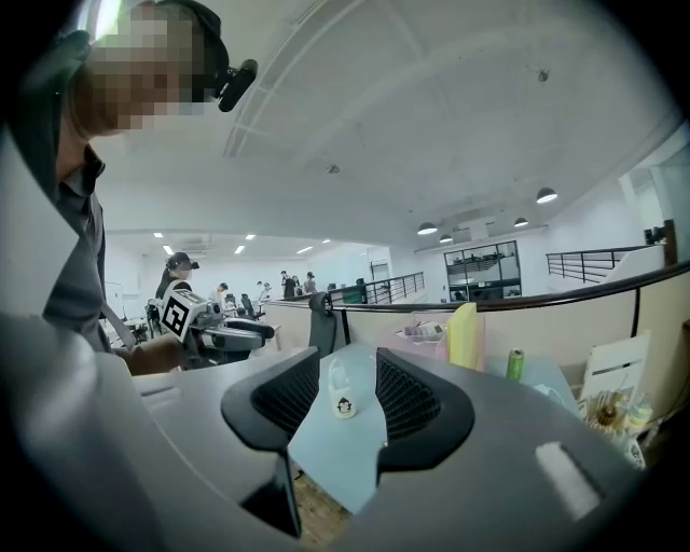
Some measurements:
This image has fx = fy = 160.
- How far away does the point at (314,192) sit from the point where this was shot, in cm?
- 326.4 cm
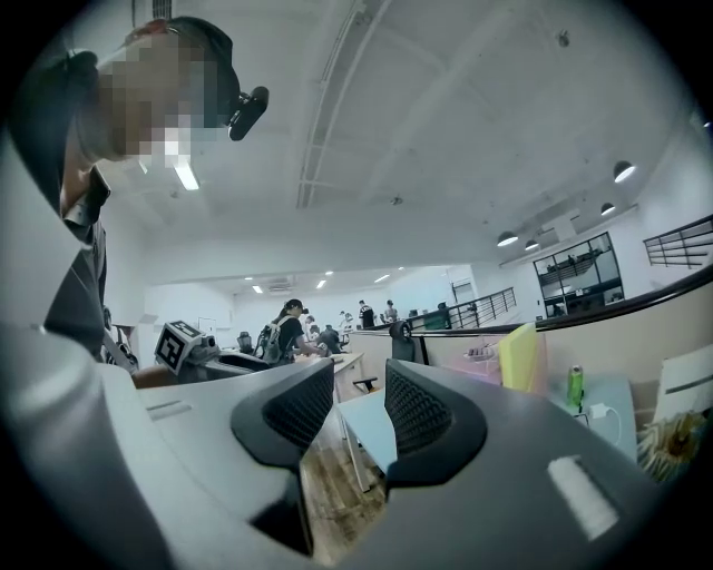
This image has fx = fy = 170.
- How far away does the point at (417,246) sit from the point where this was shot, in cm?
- 392.3 cm
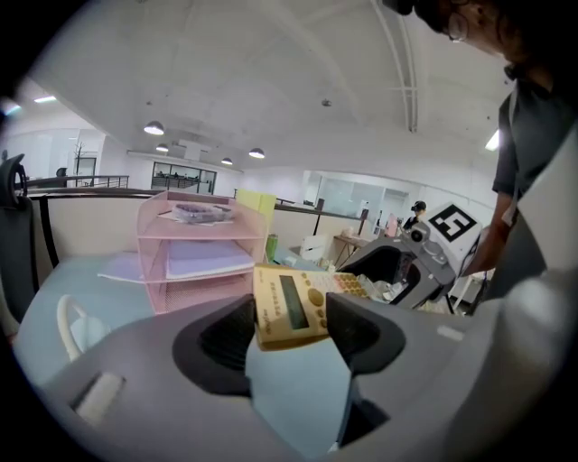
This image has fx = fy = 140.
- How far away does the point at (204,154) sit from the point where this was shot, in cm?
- 534.6 cm
